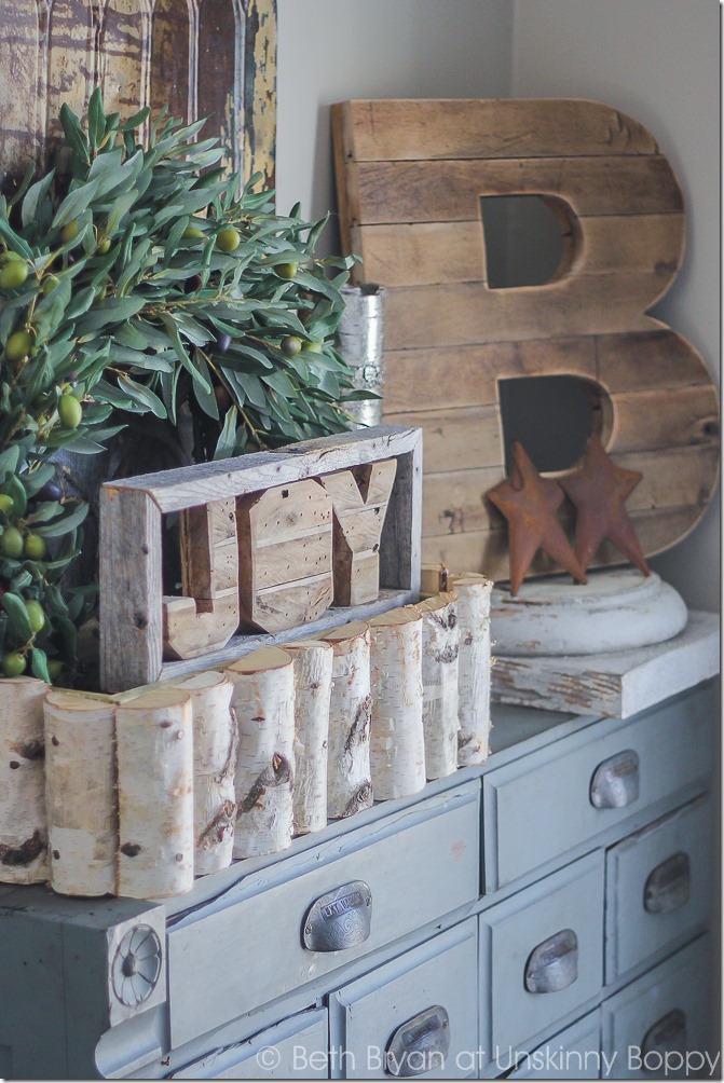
The rusty metal star near (x=532, y=519) sits 8.7 ft from the camera.
Comparing the reclaimed wood frame with the galvanized metal cup, the object at greater depth is the galvanized metal cup.
The estimated depth of the birch log near (x=263, y=751) from the camera is 6.1 ft.
distance from the rusty metal star near (x=532, y=519) to the reclaimed wood frame near (x=221, y=482) is roughly 2.8 ft
The real-world distance between the surface at (x=468, y=407) and the birch log near (x=263, y=751) is approximately 3.0 ft.
Measured point to point, the galvanized metal cup near (x=365, y=347) and the surface at (x=477, y=778) are 1.8 ft apart.
The surface at (x=468, y=407) is at a depth of 8.8 ft.
